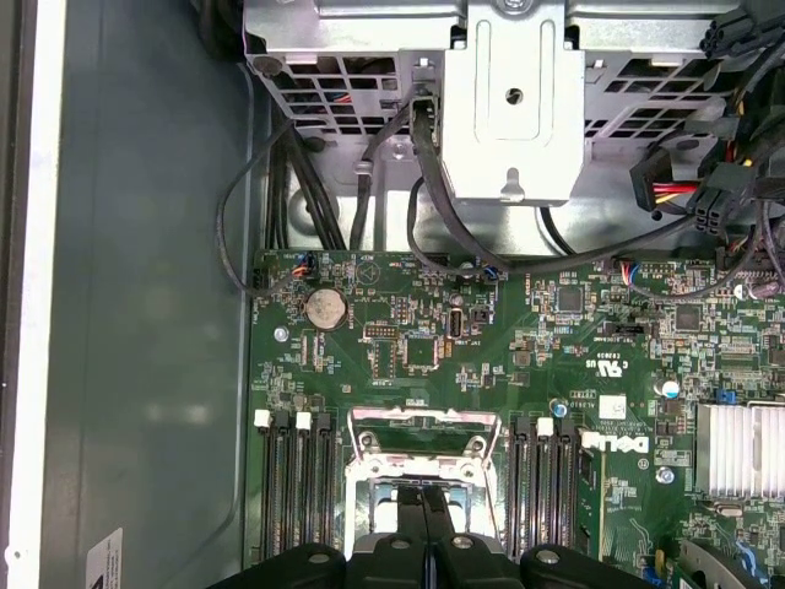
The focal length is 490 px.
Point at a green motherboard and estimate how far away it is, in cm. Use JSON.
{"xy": [546, 395], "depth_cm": 24.3}
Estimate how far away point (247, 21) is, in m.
0.174
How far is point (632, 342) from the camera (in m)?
0.241
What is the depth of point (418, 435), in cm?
24.6
